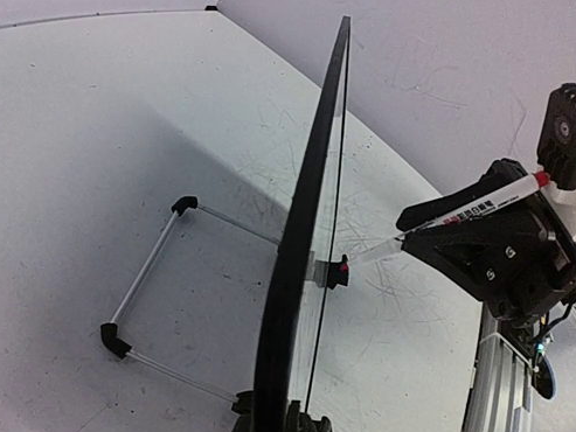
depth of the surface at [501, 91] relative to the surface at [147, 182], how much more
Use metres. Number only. 0.244
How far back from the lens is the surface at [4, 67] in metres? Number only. 0.334
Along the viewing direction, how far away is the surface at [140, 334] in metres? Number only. 0.250
